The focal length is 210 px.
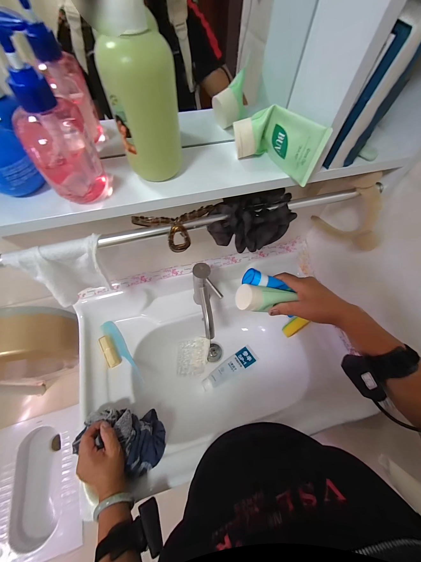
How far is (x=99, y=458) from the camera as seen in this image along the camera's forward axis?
409 millimetres

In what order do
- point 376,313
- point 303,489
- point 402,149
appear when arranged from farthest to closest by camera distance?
point 376,313 > point 402,149 > point 303,489

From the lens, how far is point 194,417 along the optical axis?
1.943 ft

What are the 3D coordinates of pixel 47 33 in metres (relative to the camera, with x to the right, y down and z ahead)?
(-0.183, -0.278, 0.239)

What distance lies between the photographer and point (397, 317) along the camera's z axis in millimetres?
423

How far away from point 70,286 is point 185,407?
0.45 m

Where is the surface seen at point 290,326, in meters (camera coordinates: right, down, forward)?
(0.231, 0.132, 0.616)

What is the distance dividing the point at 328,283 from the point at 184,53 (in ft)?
2.45

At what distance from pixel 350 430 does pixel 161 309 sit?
25.96 inches

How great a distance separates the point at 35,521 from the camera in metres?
1.03

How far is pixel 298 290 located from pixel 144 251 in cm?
42.4

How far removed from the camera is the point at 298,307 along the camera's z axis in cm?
36.7

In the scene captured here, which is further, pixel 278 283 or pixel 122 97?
pixel 278 283

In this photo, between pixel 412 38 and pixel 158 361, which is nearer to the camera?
pixel 412 38

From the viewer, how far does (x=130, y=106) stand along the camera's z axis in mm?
208

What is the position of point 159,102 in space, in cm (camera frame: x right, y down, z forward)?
(-5.2, -18.3, 21.8)

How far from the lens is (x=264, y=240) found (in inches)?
13.89

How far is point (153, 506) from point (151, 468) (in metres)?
0.07

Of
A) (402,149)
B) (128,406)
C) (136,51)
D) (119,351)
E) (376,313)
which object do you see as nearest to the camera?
(136,51)

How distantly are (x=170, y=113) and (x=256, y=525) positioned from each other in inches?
16.24

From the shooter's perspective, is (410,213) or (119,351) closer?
(410,213)

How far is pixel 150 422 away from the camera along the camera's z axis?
51.5cm

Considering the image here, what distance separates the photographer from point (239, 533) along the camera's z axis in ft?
0.62
